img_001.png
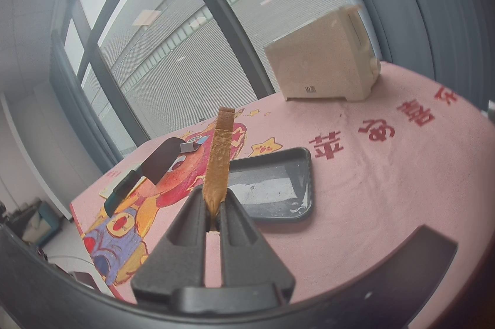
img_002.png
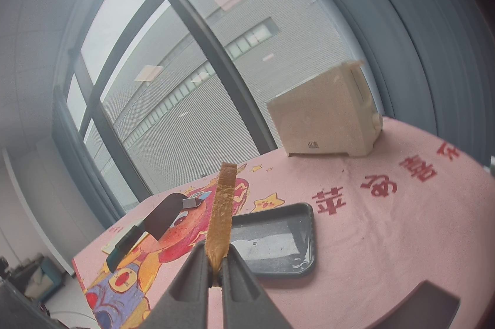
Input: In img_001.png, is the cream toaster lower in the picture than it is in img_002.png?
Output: No.
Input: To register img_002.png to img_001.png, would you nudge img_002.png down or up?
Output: Up.
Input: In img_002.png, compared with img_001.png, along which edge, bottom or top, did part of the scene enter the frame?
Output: Top.
